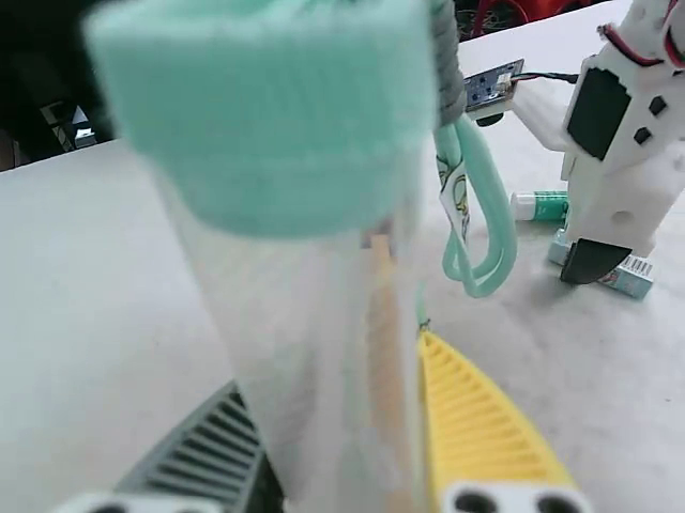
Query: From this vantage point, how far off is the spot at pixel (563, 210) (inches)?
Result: 12.7 in.
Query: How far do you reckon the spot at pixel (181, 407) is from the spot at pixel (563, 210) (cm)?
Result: 26.5 cm.
